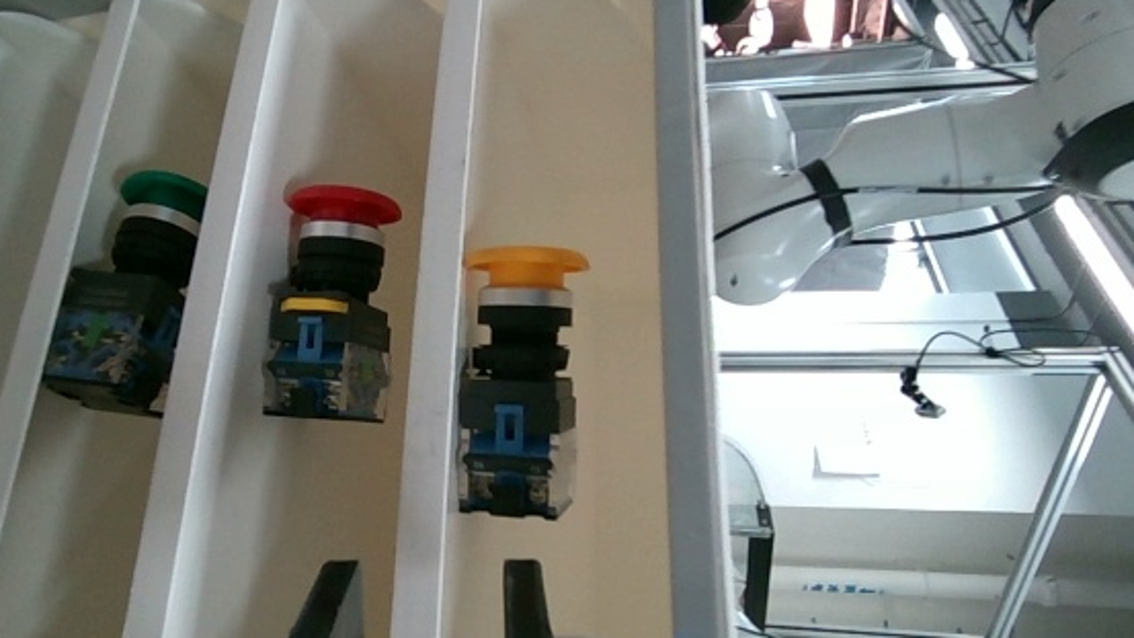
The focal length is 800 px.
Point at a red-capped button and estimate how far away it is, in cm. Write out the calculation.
Location: (329, 204)
Opposite edges: (290, 198), (400, 210)
Apparent size = sqrt((400 - 290)^2 + (210 - 198)^2) = 111 px
Physical size ≈ 3.6 cm
Depth = focal length * physical size / apparent size = 800 * 3.6 / 111 = 25.9 cm
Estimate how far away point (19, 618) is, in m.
0.226
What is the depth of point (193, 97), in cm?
30.3
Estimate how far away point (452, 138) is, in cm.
21.8
